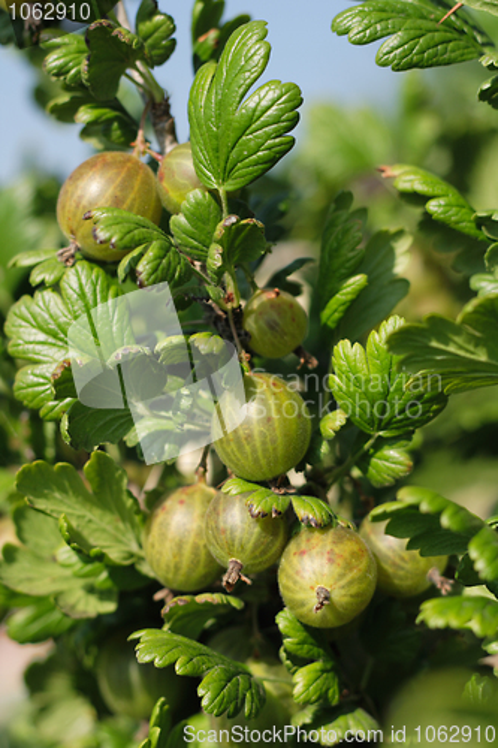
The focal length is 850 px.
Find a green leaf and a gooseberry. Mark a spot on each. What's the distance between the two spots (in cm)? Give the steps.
Green leaf: pixel (237, 120), depth ≈ 14.7 cm
Gooseberry: pixel (105, 193), depth ≈ 16.3 cm
Offset in the image plane ≈ 2.7 cm
Depth offset = 16.3 − 14.7 = 1.6 cm
Straight-line distance = √(offset in the image plane² + depth offset²) = √(2.7² + 1.6²) = 3.1 cm
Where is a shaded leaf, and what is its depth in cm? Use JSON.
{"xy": [51, 331], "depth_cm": 16.6}
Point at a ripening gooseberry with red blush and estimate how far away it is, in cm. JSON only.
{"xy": [326, 576], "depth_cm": 14.6}
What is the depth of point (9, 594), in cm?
18.1
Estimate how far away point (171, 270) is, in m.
0.144
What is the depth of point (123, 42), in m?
0.160
